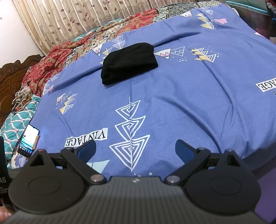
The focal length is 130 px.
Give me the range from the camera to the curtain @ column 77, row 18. 1065 mm
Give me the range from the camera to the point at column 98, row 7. 1002 mm
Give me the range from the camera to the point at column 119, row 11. 1068 mm
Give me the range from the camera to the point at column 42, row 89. 824 mm
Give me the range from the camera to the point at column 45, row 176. 48 mm
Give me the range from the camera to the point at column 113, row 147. 273 mm
